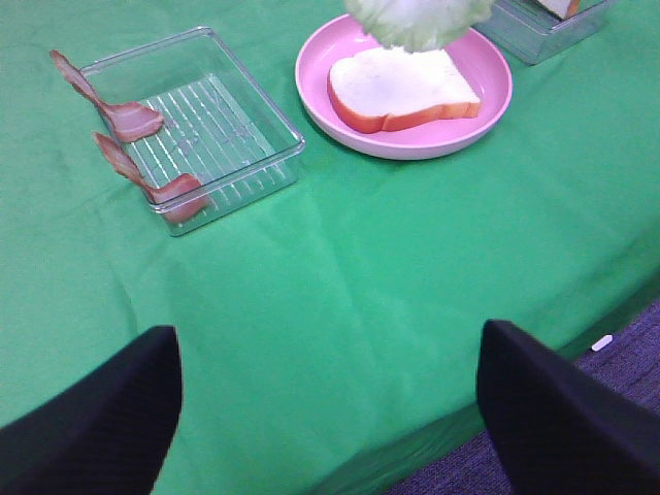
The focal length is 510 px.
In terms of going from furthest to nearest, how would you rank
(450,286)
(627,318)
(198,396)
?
(627,318), (450,286), (198,396)

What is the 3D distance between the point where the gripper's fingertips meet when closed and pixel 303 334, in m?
0.25

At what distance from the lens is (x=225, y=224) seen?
0.42m

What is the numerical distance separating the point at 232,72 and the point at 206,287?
8.50 inches

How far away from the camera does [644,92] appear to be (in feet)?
1.74

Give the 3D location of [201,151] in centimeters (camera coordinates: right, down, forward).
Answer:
(-11.7, -6.8, 47.2)

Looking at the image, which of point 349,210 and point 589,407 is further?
point 349,210

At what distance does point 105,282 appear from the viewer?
392 mm

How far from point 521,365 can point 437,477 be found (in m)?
0.98

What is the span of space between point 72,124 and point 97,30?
0.499ft

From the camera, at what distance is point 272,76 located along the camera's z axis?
537 millimetres

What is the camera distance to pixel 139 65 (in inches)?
19.25

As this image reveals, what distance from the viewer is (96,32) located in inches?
22.72

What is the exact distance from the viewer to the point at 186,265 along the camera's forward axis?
402 millimetres

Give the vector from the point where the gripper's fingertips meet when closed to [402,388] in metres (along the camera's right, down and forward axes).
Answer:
(0.051, 0.080, 0.229)

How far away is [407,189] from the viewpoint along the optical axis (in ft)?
1.48

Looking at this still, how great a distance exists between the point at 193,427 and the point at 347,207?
0.681ft

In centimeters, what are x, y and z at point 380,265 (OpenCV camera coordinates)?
(4.1, 3.2, 40.5)

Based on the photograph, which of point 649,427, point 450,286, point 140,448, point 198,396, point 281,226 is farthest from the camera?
point 281,226

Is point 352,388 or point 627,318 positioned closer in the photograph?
point 352,388

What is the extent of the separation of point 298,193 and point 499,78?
0.23m

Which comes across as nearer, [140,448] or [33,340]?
[140,448]

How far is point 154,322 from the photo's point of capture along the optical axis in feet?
1.23

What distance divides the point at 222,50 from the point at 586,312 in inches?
15.50

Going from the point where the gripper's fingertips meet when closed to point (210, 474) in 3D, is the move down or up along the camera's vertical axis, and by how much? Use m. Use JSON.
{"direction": "down", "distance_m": 0.122}

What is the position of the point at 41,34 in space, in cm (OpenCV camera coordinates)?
(-32.1, -21.3, 57.5)

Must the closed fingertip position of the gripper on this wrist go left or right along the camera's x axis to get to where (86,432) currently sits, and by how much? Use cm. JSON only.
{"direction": "left", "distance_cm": 3.6}
